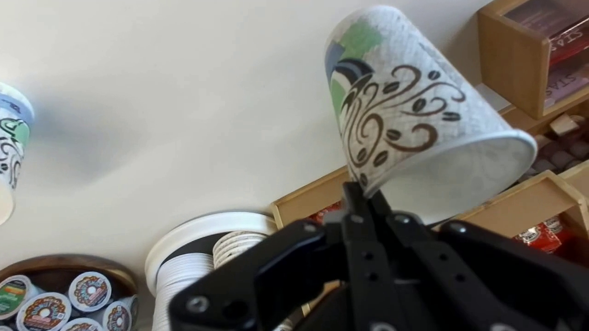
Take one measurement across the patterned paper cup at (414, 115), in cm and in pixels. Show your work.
Real span: about 6.5 cm
Opposite edges: (353, 179), (457, 71)
Apparent span = sqrt((457 - 353)^2 + (179 - 71)^2) = 150 px
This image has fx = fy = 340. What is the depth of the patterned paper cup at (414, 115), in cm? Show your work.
Depth = focal length * real span / apparent span = 340 * 6.5 / 150 = 14.7 cm
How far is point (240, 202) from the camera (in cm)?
48.1
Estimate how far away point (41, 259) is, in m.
0.436
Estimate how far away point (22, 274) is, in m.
0.412
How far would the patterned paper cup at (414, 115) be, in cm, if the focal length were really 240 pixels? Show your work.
Depth = focal length * real span / apparent span = 240 * 6.5 / 150 = 10.4 cm
